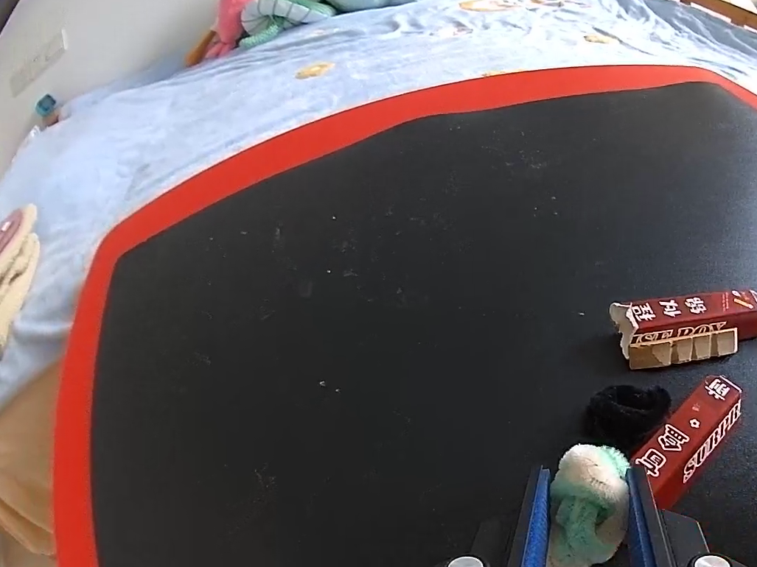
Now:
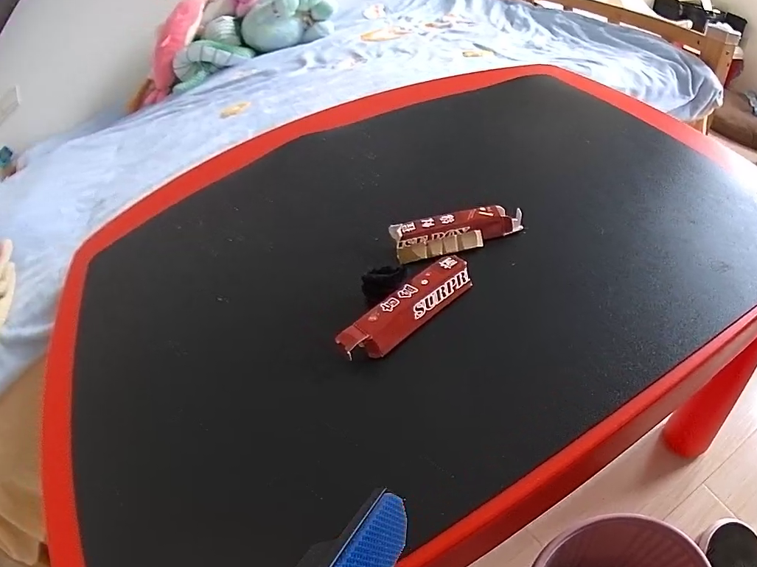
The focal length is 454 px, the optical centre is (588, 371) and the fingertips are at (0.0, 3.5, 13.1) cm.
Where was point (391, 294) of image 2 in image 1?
[645, 433]
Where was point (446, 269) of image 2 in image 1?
[717, 401]
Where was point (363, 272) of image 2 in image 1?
[590, 392]
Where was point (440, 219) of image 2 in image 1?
[686, 305]
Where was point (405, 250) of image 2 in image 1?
[641, 350]
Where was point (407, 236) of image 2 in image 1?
[645, 329]
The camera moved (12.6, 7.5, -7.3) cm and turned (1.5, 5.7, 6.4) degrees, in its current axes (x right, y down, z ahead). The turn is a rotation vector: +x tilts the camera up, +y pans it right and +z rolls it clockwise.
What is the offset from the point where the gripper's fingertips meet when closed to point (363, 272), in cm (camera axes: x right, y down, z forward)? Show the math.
Same point in image 1: (590, 392)
Lens distortion: too large to triangulate
Depth by eye ~ 27.4 cm
Right of the camera ~ -15.1 cm
Down from the camera ~ -6.7 cm
From the fingertips = (right, down, depth) - fingertips = (-15.1, -6.7, 27.4) - (0.0, 3.5, 13.1) = (-15.1, -10.2, 14.3) cm
Between the fingers? no
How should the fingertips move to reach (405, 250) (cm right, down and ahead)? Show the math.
Same point in image 1: (641, 350)
Lens distortion: too large to triangulate
Depth by eye ~ 28.0 cm
Right of the camera ~ -12.3 cm
Down from the camera ~ -8.1 cm
From the fingertips = (right, down, depth) - fingertips = (-12.3, -8.1, 28.0) - (0.0, 3.5, 13.1) = (-12.3, -11.6, 14.9) cm
Between the fingers? no
